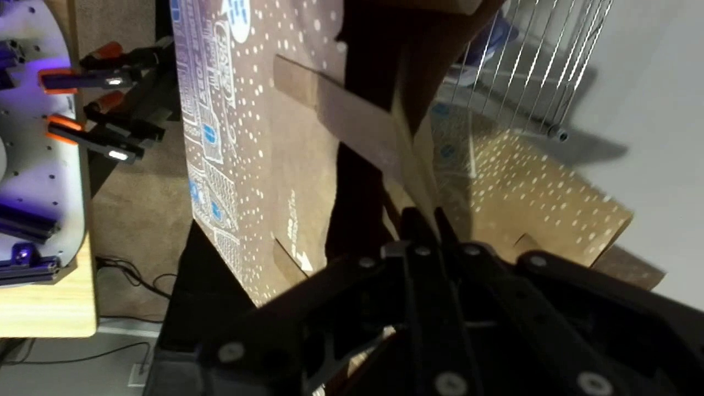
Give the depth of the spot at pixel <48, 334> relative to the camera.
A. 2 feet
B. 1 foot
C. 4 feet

A

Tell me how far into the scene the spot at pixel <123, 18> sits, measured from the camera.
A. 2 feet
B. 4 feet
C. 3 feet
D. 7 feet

B

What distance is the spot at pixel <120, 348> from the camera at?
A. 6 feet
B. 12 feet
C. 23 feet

A

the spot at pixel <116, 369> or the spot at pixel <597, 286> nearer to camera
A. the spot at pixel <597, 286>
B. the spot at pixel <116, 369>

A

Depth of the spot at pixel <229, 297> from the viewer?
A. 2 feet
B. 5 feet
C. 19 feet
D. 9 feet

B

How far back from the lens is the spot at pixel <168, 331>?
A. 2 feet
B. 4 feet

B

